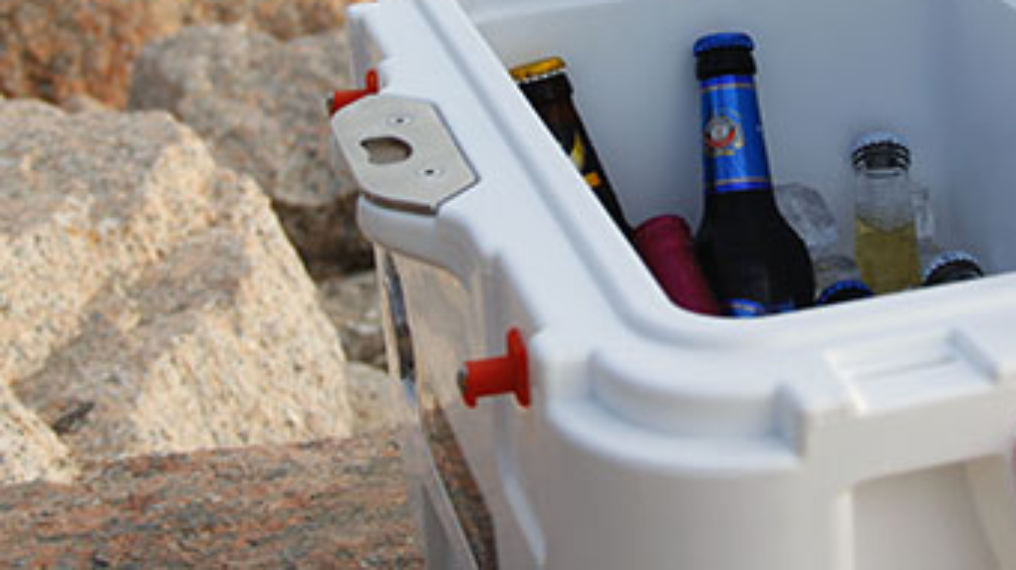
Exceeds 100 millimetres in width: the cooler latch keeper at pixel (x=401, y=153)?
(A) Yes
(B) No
B
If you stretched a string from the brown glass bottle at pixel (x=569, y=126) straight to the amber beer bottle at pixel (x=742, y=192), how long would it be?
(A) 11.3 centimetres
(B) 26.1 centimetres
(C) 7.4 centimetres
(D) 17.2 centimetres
A
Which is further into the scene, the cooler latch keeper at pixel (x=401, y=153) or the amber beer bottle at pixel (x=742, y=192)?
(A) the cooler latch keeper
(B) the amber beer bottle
B
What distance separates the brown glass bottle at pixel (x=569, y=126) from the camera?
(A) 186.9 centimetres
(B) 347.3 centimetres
A
